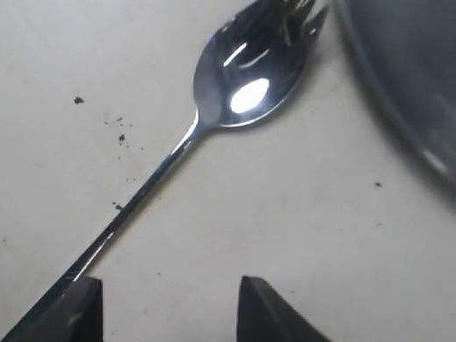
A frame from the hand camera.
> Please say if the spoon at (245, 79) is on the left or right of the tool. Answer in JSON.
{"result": "right"}
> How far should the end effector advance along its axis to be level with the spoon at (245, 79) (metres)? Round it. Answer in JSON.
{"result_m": 0.08}
